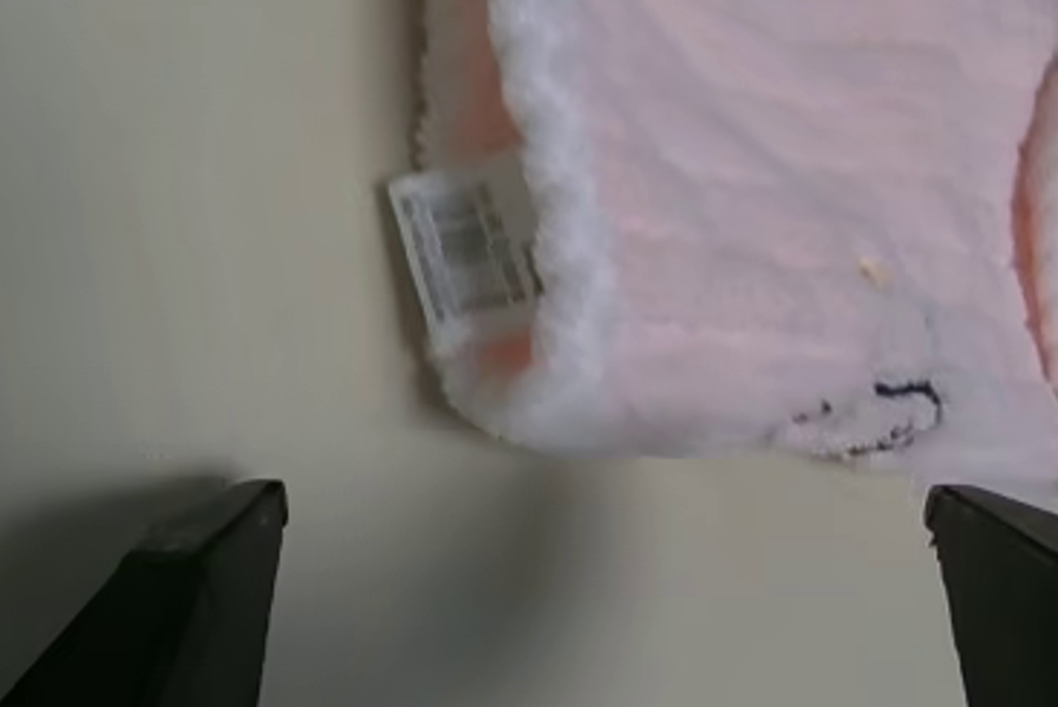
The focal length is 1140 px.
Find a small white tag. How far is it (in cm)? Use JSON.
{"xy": [465, 243], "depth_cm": 15.2}
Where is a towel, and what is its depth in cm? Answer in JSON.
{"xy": [788, 243], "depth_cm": 18.0}
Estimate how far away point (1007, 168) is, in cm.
23.5
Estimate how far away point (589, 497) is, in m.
0.18
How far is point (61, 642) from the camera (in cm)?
8.7
